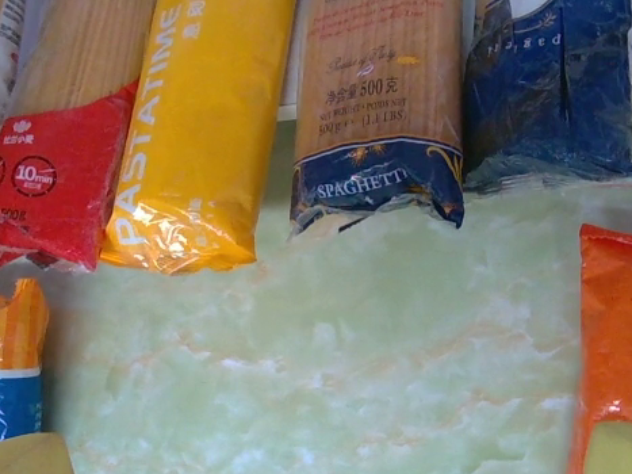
**If the image were flipped left-to-right, on which side of the dark blue Moli Pasta pack at (378, 138) would the long narrow red-labelled spaghetti pack at (50, 179) be, left or right?**
Right.

**Turning the picture 90 degrees anticlockwise into portrait, which half would hold the windowed spaghetti pack at (195, 168), the top or bottom?**
Bottom.

**Rotate the picture 90 degrees clockwise. Does the long narrow red-labelled spaghetti pack at (50, 179) end up above or below the dark blue Moli Pasta pack at (378, 138)?**
Above.

**If this photo were printed on thin paper and viewed from the printed side, on which side would the windowed spaghetti pack at (195, 168) be: right or left?**
Left.

